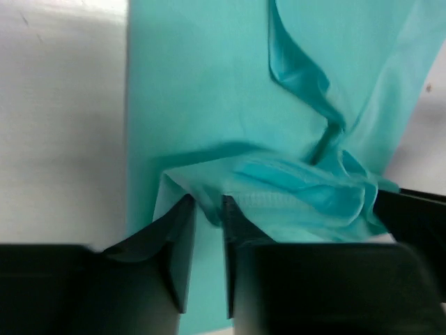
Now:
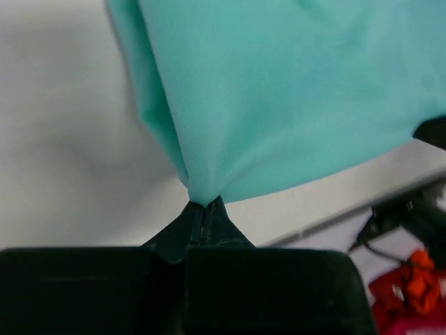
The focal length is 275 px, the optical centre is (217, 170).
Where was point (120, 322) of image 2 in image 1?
on the gripper
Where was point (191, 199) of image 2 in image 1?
on the gripper
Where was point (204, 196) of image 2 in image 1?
moved
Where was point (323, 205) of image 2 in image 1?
out of view
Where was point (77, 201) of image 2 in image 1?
out of view
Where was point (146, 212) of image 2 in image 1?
out of view
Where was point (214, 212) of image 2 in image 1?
on the gripper
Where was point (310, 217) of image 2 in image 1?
out of view
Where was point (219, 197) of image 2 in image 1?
on the gripper
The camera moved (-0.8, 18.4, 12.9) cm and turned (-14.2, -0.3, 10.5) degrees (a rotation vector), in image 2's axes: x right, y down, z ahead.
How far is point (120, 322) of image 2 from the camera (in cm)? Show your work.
Same point in image 1: it moves with the camera, so can't triangulate
Estimated depth ≈ 3.2 cm
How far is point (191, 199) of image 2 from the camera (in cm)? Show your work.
Same point in image 1: it moves with the camera, so can't triangulate
Estimated depth ≈ 13.2 cm
